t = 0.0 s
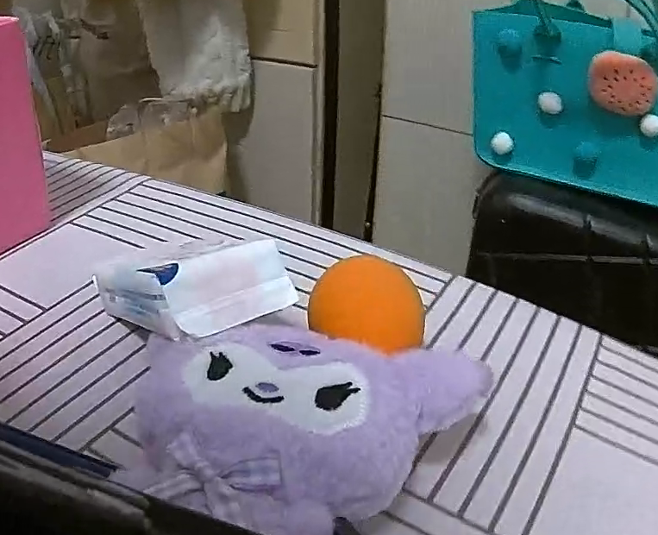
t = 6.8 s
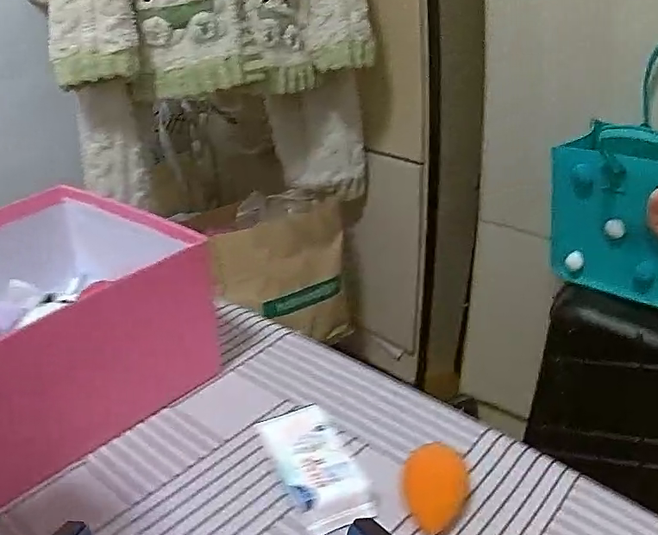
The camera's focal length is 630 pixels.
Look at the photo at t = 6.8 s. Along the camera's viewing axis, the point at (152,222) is 0.46 meters out.
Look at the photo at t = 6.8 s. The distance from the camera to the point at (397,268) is 1.41 meters.
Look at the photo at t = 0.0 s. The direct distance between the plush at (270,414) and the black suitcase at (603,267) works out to 0.65 meters.
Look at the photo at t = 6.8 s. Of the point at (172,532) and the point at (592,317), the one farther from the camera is the point at (592,317).
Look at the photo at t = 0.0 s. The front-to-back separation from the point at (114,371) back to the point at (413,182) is 0.80 meters.
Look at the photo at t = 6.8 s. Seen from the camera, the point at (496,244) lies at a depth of 1.12 meters.
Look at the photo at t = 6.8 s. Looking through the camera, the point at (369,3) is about 1.20 meters away.
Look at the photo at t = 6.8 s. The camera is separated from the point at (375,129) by 1.32 meters.
